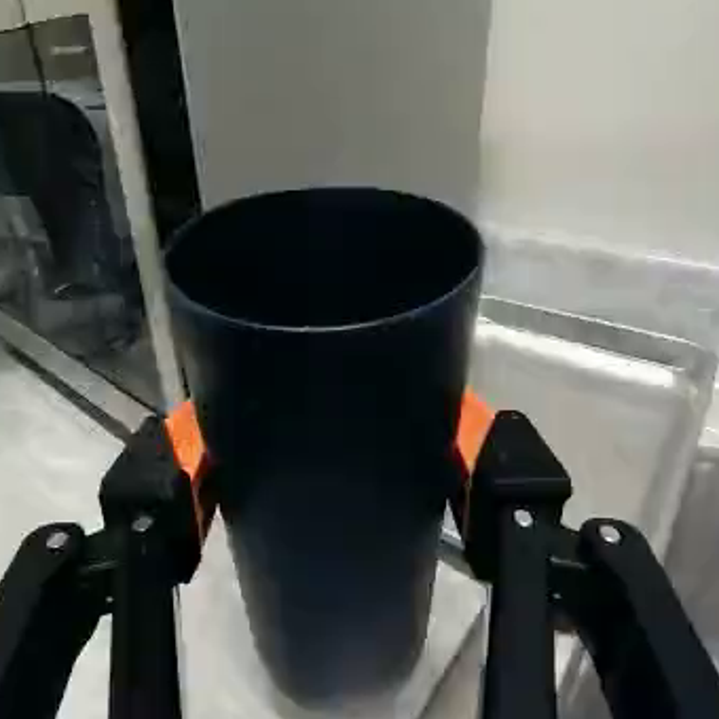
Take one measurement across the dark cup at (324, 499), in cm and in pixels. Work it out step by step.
Real span ≈ 16.8 cm
Edge pixels: (324, 189), (324, 703)
Span in the image = 703 − 189 = 514 px
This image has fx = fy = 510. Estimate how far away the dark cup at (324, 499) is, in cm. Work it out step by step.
Distance from the camera = focal length × real span / span in the image = 510 × 16.8 / 514 = 16.7 cm
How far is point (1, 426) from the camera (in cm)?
42.2
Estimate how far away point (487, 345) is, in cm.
51.6
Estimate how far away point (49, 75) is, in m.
0.264
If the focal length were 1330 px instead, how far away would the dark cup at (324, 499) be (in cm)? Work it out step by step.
Distance from the camera = focal length × real span / span in the image = 1330 × 16.8 / 514 = 43.5 cm
